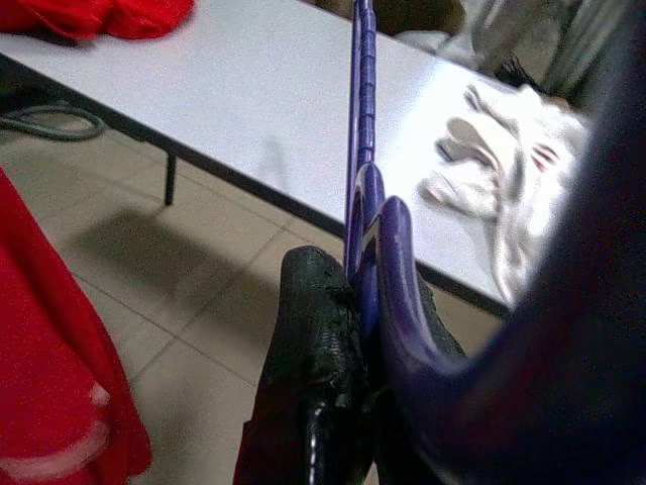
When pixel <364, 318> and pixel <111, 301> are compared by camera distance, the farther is pixel <111, 301>.
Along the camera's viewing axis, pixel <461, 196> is 36.5 cm out.
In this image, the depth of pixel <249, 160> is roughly 34.5 cm.
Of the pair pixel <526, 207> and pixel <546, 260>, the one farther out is pixel <526, 207>.
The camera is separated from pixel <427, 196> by 37.6 cm.
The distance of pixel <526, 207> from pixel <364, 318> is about 30.9 cm.
